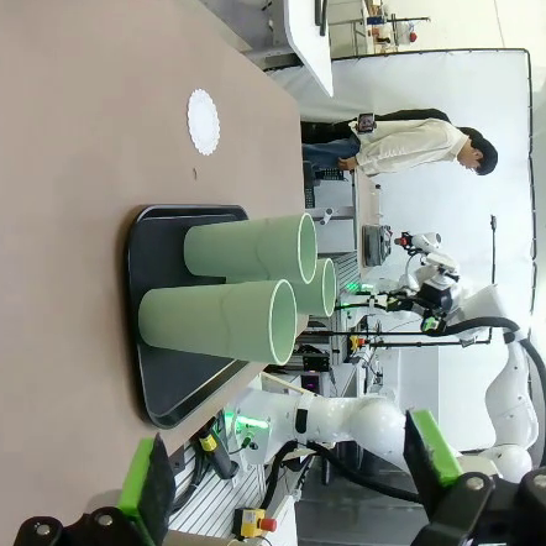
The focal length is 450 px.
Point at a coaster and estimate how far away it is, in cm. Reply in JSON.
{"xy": [203, 122], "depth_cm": 63.9}
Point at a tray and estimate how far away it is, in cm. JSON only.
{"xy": [171, 390], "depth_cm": 54.0}
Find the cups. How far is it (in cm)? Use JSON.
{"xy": [227, 316], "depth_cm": 41.7}
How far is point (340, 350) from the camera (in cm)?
256.9
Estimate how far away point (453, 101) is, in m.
3.186
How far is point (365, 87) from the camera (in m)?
3.292
